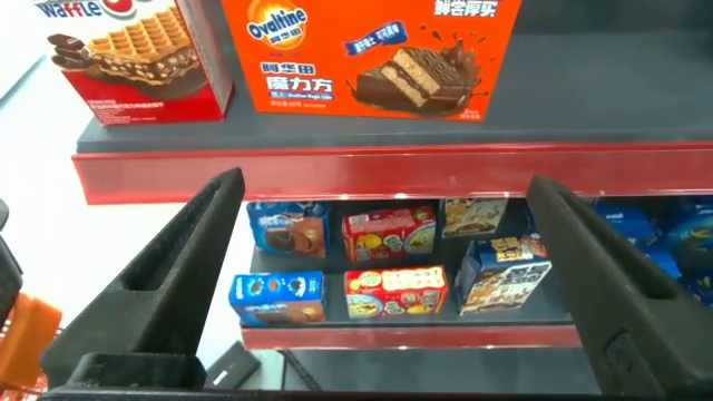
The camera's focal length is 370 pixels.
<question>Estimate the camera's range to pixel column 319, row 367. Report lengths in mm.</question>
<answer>Measured from the camera, pixel column 319, row 367 is 892 mm away.</answer>
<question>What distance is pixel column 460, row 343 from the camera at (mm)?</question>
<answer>The distance from the camera to pixel column 460, row 343 is 568 mm.</answer>
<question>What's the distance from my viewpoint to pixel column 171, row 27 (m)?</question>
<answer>Pixel column 171, row 27 lies at roughly 0.198 m from the camera.</answer>
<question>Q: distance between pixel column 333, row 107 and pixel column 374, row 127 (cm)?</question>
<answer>The vector from pixel column 333, row 107 to pixel column 374, row 127 has a length of 3.0 cm.</answer>
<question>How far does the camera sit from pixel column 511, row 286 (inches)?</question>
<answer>The distance from the camera to pixel column 511, row 286 is 20.1 in.</answer>
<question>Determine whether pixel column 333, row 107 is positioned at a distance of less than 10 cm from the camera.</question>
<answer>nope</answer>
